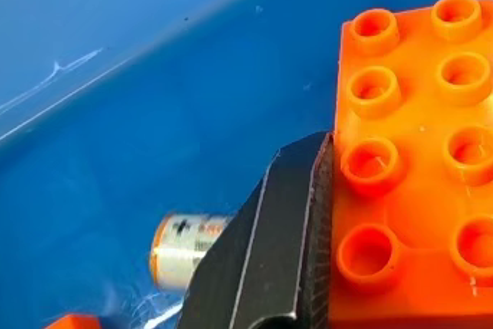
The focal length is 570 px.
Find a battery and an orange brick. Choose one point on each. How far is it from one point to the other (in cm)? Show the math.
Battery: at (186, 246), depth ≈ 10.6 cm
Orange brick: at (431, 181), depth ≈ 8.8 cm
Difference in the image plane ≈ 4.5 cm
Depth difference = 10.6 - 8.8 = 1.8 cm
Distance = √(difference in the image plane² + depth difference²) = √(4.5² + 1.8²) = 4.8 cm
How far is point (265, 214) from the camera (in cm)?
7.4
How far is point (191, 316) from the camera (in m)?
0.062
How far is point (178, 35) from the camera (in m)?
0.138
